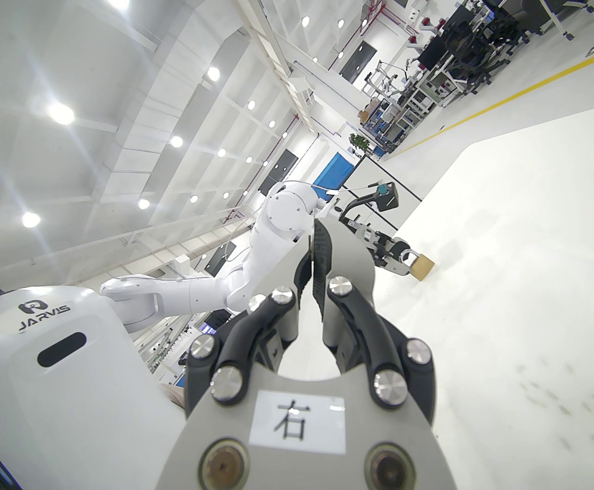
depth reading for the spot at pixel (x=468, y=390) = 0.23 m
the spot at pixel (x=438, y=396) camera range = 0.25 m
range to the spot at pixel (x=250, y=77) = 4.01 m
